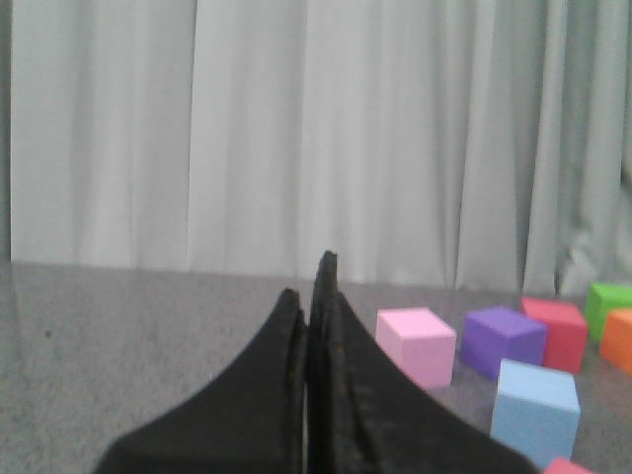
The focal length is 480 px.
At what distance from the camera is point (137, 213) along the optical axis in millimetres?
800

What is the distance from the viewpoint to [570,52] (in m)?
0.753

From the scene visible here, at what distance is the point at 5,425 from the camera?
41.8 centimetres

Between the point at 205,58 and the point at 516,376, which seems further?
the point at 205,58

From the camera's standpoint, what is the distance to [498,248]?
2.573 ft

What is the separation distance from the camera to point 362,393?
0.242 feet

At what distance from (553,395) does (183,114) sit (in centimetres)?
63.8

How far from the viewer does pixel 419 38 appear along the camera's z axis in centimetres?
73.7

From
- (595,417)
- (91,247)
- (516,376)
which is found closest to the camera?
(516,376)

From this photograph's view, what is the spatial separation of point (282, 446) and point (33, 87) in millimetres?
886

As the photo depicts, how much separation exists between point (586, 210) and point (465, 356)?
0.383m

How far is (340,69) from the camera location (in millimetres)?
763

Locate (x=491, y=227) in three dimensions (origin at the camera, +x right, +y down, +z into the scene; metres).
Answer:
(0.278, 0.020, 0.775)

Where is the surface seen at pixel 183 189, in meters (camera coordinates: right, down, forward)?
(-0.219, -0.042, 0.793)

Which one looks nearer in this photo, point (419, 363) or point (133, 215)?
point (419, 363)

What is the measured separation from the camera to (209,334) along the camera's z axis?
1.966 feet

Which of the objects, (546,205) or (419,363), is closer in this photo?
(419,363)

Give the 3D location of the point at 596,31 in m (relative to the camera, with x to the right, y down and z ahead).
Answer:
(0.423, -0.278, 0.737)

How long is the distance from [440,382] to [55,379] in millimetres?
389

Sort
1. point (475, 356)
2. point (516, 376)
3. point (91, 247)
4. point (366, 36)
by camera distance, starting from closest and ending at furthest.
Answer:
1. point (516, 376)
2. point (475, 356)
3. point (366, 36)
4. point (91, 247)

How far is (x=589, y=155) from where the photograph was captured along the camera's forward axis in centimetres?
76.1

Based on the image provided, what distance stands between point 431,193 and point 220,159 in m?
0.342

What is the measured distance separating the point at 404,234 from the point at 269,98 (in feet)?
1.016
